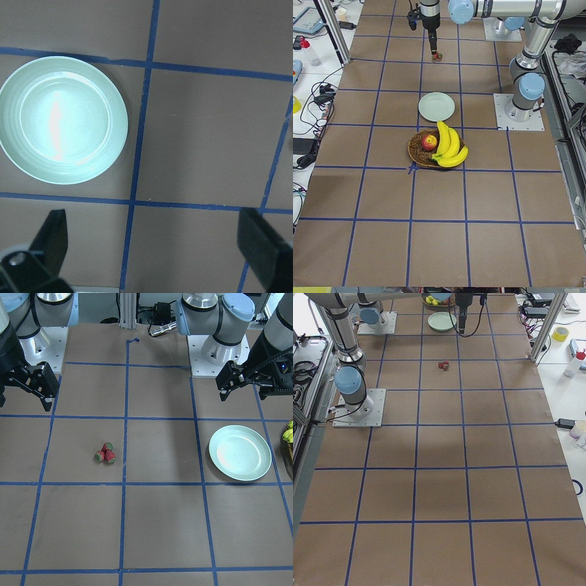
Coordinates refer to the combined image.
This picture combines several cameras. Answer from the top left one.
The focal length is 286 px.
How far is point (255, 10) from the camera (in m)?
0.416
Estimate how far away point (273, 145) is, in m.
0.483
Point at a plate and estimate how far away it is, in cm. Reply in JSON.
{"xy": [61, 119], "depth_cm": 44.7}
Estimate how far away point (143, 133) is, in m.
0.467
